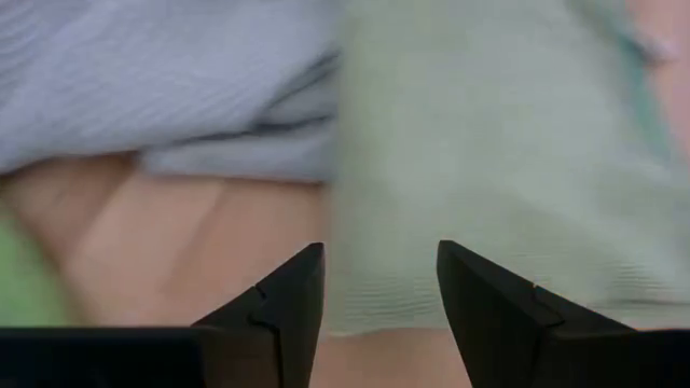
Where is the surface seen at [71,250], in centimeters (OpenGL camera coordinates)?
(-12.1, -2.4, -15.2)

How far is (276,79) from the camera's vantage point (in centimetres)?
15.3

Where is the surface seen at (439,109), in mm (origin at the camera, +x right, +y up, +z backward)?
(48, 46, -182)

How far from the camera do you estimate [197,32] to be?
0.160 meters

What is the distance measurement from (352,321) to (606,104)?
0.615ft

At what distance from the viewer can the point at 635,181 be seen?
18.0 cm

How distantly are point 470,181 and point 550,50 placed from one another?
0.108 meters

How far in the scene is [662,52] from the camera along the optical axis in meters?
0.222

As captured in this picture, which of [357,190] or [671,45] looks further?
[671,45]

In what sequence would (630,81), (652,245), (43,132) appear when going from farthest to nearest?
(630,81) > (652,245) > (43,132)

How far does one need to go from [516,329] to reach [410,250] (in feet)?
0.305

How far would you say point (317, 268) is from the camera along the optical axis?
88 millimetres

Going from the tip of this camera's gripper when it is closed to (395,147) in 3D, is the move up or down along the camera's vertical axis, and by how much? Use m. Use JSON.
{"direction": "up", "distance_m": 0.043}

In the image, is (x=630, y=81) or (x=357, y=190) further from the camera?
(x=630, y=81)

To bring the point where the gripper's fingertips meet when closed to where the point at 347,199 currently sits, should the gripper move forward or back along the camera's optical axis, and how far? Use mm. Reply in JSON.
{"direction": "forward", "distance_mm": 52}

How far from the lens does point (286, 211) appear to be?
166 mm

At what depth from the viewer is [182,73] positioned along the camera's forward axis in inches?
5.84

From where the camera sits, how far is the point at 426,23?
0.199 m

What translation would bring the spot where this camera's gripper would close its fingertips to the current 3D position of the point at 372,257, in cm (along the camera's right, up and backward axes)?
(0.1, -0.8, -4.5)

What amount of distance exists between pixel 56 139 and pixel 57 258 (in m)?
0.051

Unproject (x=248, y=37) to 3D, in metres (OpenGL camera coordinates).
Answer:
(-0.046, 0.075, -0.164)

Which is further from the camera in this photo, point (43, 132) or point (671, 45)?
point (671, 45)

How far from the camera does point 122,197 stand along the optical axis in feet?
0.534

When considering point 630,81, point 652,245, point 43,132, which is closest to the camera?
point 43,132

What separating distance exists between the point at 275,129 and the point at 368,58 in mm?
61

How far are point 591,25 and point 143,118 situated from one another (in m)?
0.264

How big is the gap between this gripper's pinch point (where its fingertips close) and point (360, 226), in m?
0.049
